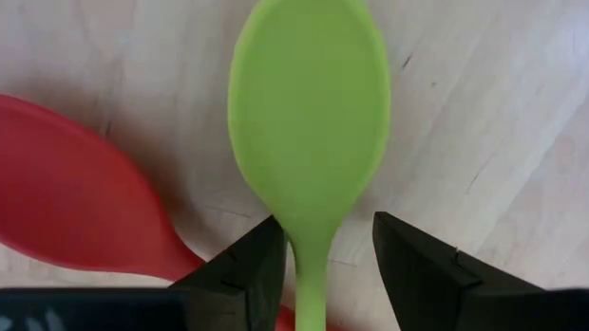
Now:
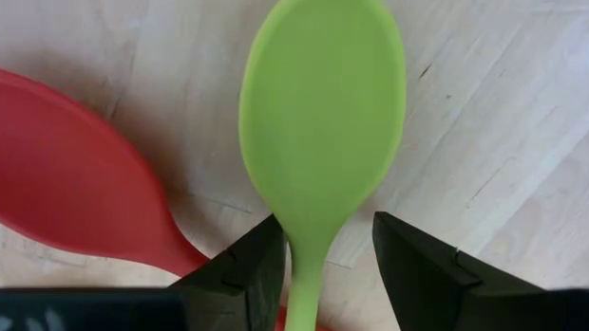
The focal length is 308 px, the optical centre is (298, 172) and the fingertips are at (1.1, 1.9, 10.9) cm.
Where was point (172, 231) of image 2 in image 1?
[173, 241]
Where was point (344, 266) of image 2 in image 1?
[350, 265]
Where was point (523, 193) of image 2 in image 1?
[522, 175]
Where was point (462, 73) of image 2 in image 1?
[444, 60]
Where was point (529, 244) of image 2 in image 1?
[536, 225]
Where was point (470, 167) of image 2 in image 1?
[464, 153]
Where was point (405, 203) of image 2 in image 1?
[403, 196]
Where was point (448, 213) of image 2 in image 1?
[449, 201]
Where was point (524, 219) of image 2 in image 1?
[527, 201]
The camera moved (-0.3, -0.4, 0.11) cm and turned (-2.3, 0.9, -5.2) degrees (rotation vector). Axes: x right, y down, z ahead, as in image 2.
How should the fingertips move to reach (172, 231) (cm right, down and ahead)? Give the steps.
In image 1: (173, 241)
Lens distortion: small
Corrected for the turn = (173, 241) rotated by (2.3, -0.9, 5.2) degrees = (163, 217)
Parallax in y = 217 - 231 = -14 px
Pixels from centre = 217 - 172 = 45 px
Depth = (focal length · move down - pixels from centre · move ahead) / parallax = (308 · (-0.4) - 45 · 0.11) / (-14) = (-123.2 - 4.95) / (-14) = -128.15 / (-14) = 9.2 cm
Right of the camera = (x - centre x) · depth / focal length = (172 - 298) · 9.2 / 308 = -3.8 cm
Down from the camera = (y - centre y) · depth / focal length = (231 - 172) · 9.2 / 308 = 1.8 cm
Offset = (right, down, depth) - fingertips = (-3.8, 1.8, 9.2) - (1.1, 1.9, 10.9) = (-4.9, -0.1, -1.7) cm
Would the fingertips close on that exact spot? maybe
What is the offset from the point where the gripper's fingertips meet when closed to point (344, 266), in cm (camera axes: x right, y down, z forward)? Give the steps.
In image 1: (350, 265)
Lens distortion: small
Corrected for the turn = (350, 265) rotated by (2.3, -0.9, 5.2) degrees = (337, 256)
Parallax in y = 256 - 266 = -10 px
Pixels from centre = 256 - 172 = 84 px
Depth = (focal length · move down - pixels from centre · move ahead) / parallax = (308 · (-0.4) - 84 · 0.11) / (-10) = (-123.2 - 9.24) / (-10) = -132.44 / (-10) = 13.2 cm
Right of the camera = (x - centre x) · depth / focal length = (344 - 298) · 13.2 / 308 = 2.0 cm
Down from the camera = (y - centre y) · depth / focal length = (266 - 172) · 13.2 / 308 = 4.0 cm
Offset = (right, down, depth) - fingertips = (2.0, 4.0, 13.2) - (1.1, 1.9, 10.9) = (0.9, 2.1, 2.3) cm
Would the fingertips close on that exact spot? no
